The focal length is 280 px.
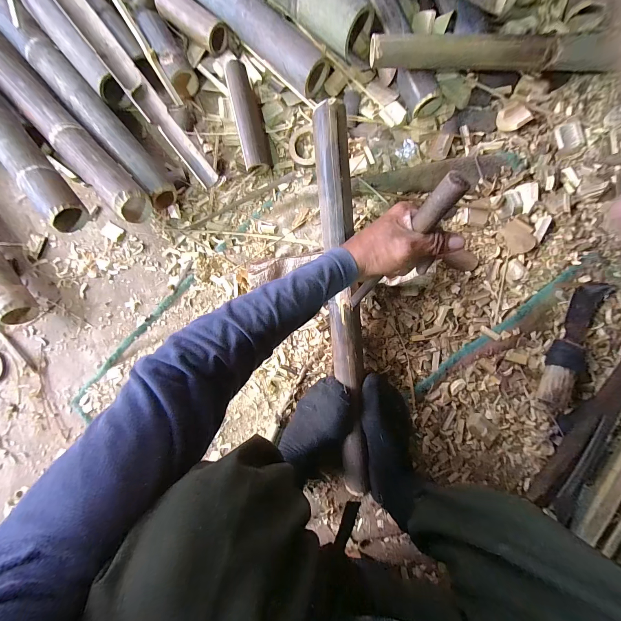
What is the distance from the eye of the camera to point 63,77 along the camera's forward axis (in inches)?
21.21

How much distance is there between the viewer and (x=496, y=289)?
20.57 inches

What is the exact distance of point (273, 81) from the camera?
0.561 meters

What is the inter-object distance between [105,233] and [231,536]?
66.5cm

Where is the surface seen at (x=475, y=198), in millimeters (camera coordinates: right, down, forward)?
(307, -209, 528)

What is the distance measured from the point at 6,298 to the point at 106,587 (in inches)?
25.53

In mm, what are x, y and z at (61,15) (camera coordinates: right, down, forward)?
(-472, -560, 538)

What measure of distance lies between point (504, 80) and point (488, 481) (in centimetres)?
73.3

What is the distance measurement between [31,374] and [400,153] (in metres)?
0.883

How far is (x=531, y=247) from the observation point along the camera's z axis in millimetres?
504

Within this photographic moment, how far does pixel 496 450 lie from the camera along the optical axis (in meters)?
0.522

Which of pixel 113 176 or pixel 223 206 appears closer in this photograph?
pixel 113 176

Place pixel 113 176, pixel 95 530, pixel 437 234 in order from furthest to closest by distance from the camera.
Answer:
1. pixel 113 176
2. pixel 437 234
3. pixel 95 530

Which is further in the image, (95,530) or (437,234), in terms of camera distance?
(437,234)

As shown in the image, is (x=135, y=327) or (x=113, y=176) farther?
(x=135, y=327)

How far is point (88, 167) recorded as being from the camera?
0.479 m

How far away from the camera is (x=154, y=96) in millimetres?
525

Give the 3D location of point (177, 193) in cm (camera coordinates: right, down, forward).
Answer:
(-26.5, -23.4, 56.5)

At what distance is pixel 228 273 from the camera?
22.50 inches

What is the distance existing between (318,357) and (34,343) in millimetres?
608

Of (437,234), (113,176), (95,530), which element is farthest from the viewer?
(113,176)

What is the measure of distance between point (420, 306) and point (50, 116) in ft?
2.471

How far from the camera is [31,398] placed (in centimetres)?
60.7
